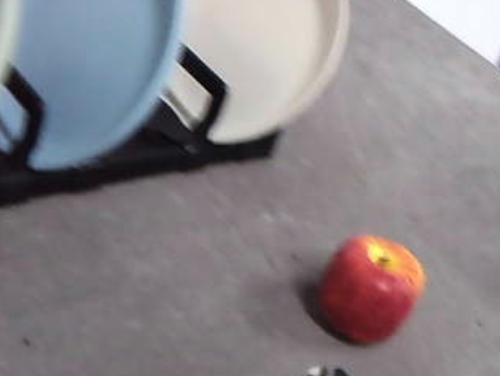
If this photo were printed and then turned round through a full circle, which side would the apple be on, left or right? Right
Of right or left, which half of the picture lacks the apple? Left
